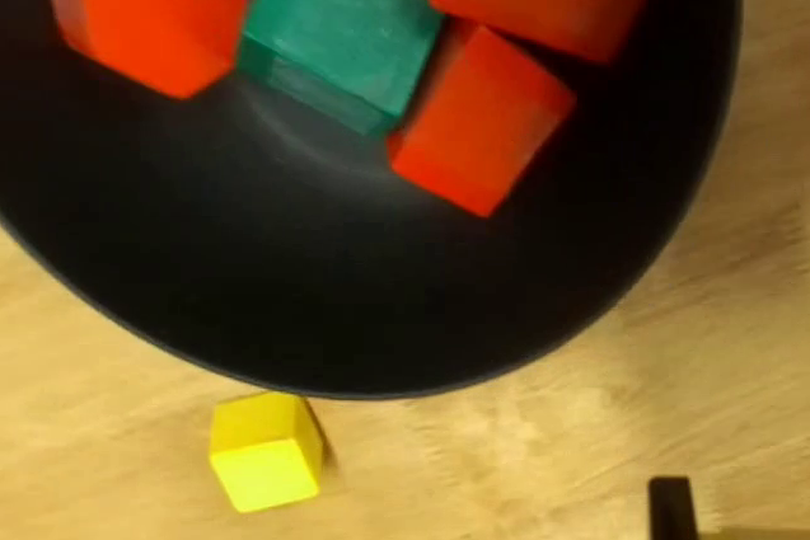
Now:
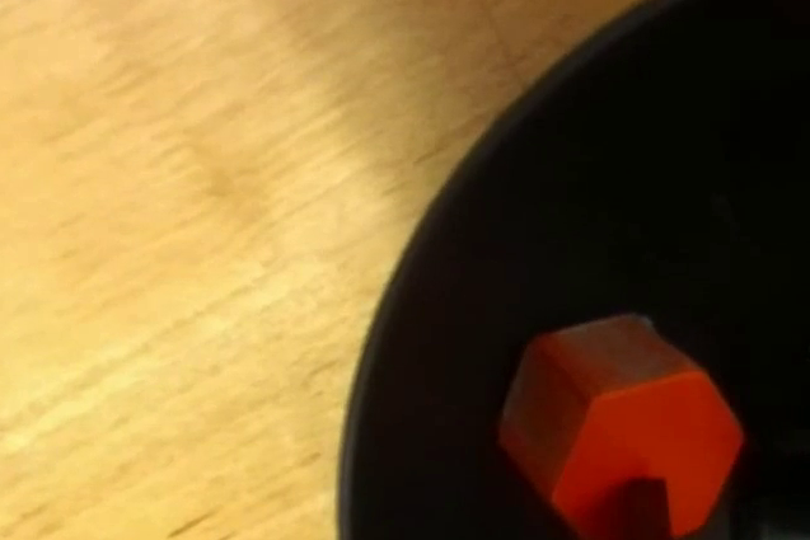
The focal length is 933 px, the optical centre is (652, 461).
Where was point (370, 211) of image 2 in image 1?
out of view
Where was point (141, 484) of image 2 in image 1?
out of view
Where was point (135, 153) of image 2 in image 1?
out of view
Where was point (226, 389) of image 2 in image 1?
out of view
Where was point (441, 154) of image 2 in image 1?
out of view
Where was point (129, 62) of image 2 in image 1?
out of view
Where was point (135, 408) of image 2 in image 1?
out of view
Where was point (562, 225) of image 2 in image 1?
out of view
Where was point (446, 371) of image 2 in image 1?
out of view
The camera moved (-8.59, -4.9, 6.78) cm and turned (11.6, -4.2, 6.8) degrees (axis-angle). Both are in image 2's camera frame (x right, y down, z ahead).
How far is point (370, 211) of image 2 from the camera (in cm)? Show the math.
Same point in image 1: out of view, so can't triangulate
Estimated depth ≈ 18.6 cm
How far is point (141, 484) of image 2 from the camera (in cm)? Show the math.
Same point in image 1: out of view, so can't triangulate
Estimated depth ≈ 20.2 cm
